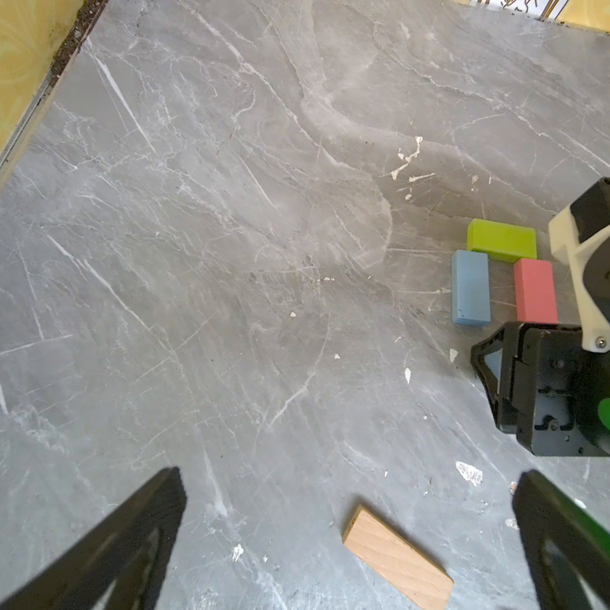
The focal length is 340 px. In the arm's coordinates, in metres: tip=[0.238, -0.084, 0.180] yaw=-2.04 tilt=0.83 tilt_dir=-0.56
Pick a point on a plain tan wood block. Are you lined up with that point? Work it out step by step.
Plain tan wood block: at (398, 561)
Where the gripper would land, going straight down: (318, 453)
Offset right in the image ≈ 0.054 m
Offset up in the image ≈ -0.062 m
Image right, in the arm's axes = (cos(yaw), sin(yaw)) = (cos(-2.04), sin(-2.04)) = (-0.452, -0.892)
Image up, in the arm's axes = (-sin(yaw), cos(yaw)) = (0.892, -0.452)
Move = offset right × image right + offset up × image up = 0.054 × (-0.452, -0.892) + (-0.062) × (0.892, -0.452) = (-0.080, -0.020) m
Target = tip + move = (0.238, -0.084) + (-0.080, -0.020) = (0.158, -0.104) m
Distance to move = √((-0.080)² + (-0.020)²) = 0.082 m
Lined up (within 0.02 m)? 0.082 ≥ 0.02, so no
